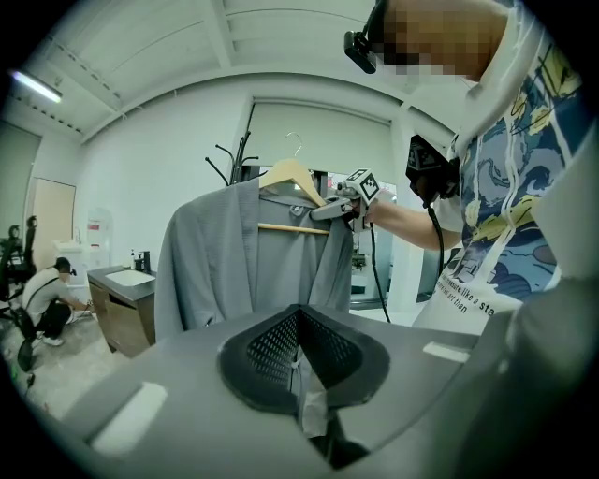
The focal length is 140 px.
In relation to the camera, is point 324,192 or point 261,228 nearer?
point 261,228

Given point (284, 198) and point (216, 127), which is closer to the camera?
point (284, 198)

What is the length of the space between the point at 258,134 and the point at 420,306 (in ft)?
7.908

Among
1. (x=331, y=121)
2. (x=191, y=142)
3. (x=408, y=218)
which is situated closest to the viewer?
(x=408, y=218)

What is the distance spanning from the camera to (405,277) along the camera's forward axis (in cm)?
106.3

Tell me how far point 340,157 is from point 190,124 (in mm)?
1476

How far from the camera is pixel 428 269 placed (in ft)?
4.860

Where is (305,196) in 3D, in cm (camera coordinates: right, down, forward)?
(1.3, -9.7, 32.8)

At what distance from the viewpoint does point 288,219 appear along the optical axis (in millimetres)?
321

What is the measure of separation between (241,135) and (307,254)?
1.332 m

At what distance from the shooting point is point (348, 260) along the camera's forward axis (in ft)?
1.216

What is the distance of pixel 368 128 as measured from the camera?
117.4 cm

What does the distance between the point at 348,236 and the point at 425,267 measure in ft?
6.266

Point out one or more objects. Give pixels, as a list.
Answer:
- jacket [244, 272]

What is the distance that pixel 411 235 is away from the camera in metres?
0.362

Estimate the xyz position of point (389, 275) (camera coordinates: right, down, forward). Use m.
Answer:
(1.007, 0.427, 1.403)

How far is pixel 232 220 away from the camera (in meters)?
0.260

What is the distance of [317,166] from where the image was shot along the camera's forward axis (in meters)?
1.161
